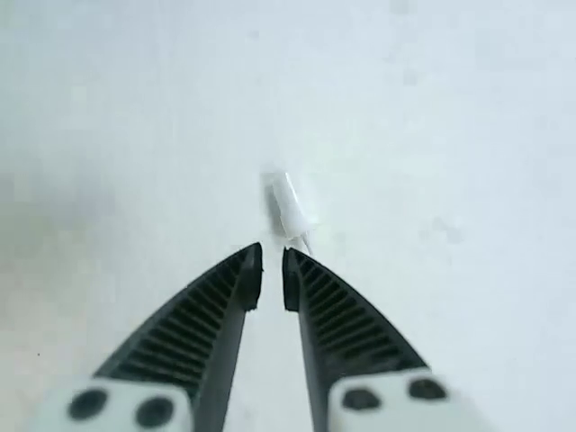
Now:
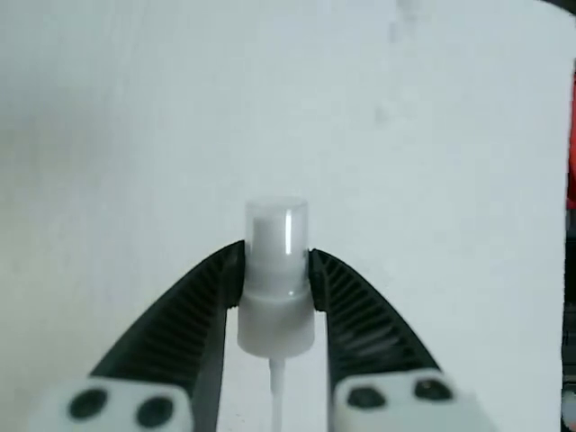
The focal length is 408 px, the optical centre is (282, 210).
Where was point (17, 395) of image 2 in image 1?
hidden
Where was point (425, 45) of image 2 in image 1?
out of view
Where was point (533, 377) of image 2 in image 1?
out of view
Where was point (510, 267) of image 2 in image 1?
out of view
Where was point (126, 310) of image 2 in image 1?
hidden
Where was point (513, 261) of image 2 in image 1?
out of view
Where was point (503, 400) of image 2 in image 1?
out of view
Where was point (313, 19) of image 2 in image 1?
out of view
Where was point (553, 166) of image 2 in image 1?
out of view
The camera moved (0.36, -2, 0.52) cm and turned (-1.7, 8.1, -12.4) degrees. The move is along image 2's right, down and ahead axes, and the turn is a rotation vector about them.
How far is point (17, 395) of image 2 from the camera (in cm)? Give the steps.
Same point in image 1: hidden, so can't triangulate
Estimated depth ≈ 22.2 cm
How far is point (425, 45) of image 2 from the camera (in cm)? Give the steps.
Same point in image 1: out of view, so can't triangulate
Estimated depth ≈ 34.7 cm
